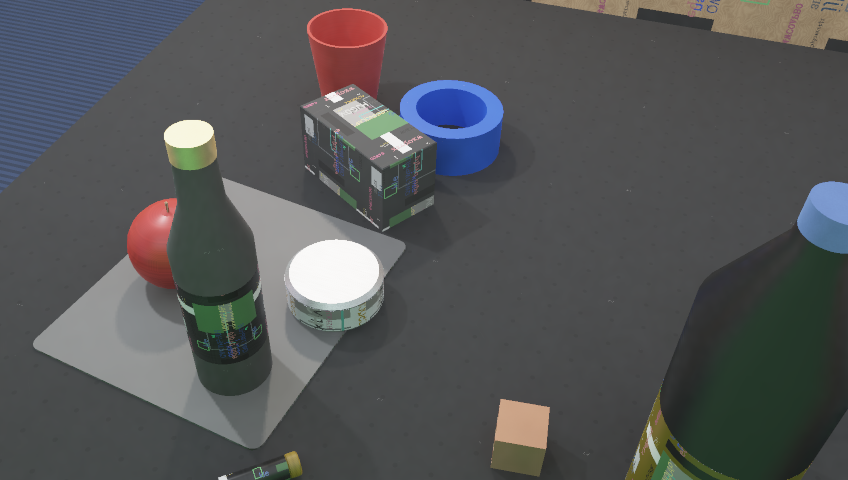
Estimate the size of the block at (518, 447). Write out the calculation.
Physical size ~ 5.0 cm
Opposite edges: (515, 471), (526, 403)
Size in pixels = sqrt((526 - 515)**2 + (471 - 403)**2) = 69 px
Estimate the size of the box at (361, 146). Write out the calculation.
Physical size ~ 15.9 cm
Opposite edges: (308, 102), (430, 204)
Size in pixels = sqrt((430 - 308)**2 + (204 - 102)**2) = 159 px
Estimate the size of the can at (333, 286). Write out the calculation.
Physical size ~ 8.2 cm
Opposite edges: (285, 286), (383, 286)
Size in pixels = 383 - 285 = 98 px
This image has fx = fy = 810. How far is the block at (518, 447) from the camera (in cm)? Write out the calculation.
Depth = focal length * physical size / size in pixels = 810 * 5.0 / 69 = 58.7 cm
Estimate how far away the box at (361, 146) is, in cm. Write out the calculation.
Depth = focal length * physical size / size in pixels = 810 * 15.9 / 159 = 81.0 cm
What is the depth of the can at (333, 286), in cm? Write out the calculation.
Depth = focal length * physical size / size in pixels = 810 * 8.2 / 98 = 67.8 cm
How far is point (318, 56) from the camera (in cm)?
87.6
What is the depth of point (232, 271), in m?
0.553
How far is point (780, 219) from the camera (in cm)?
82.2
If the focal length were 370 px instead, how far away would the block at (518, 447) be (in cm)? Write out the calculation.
Depth = focal length * physical size / size in pixels = 370 * 5.0 / 69 = 26.8 cm
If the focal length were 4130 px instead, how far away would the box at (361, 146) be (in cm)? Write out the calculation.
Depth = focal length * physical size / size in pixels = 4130 * 15.9 / 159 = 413.0 cm
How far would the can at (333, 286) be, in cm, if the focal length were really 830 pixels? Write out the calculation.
Depth = focal length * physical size / size in pixels = 830 * 8.2 / 98 = 69.4 cm
